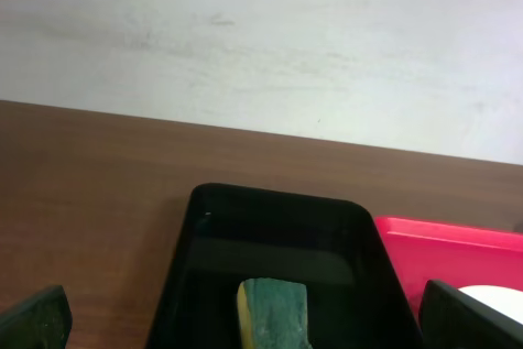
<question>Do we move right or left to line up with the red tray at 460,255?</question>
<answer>Right</answer>
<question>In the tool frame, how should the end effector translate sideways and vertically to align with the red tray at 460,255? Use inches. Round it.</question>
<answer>Right: 9 in, then down: 7 in</answer>
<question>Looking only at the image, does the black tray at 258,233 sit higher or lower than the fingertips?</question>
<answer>Higher</answer>
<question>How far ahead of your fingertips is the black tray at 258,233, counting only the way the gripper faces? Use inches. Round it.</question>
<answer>10 in</answer>
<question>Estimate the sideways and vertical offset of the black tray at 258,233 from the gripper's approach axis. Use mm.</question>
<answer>Right: 11 mm, then down: 151 mm</answer>
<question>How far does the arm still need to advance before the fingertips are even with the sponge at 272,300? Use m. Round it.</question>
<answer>0.13 m</answer>
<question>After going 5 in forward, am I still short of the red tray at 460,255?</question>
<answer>Yes</answer>
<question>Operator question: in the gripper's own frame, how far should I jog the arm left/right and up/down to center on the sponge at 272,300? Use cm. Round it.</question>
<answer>Right: 2 cm, then down: 13 cm</answer>
